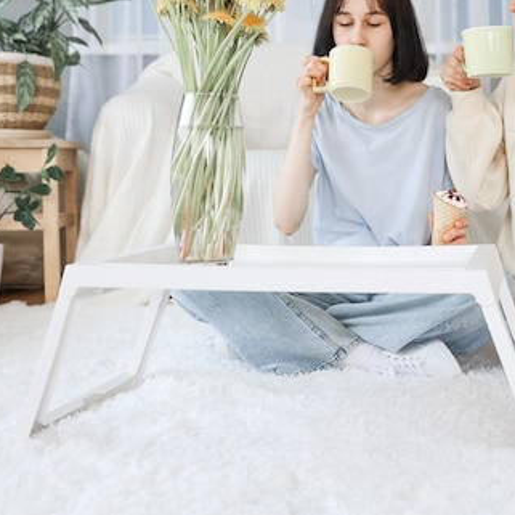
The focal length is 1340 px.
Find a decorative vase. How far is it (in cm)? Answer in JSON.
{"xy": [207, 177], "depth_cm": 219.6}
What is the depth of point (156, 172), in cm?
373.1
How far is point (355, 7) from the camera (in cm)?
260.5
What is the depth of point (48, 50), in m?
3.964
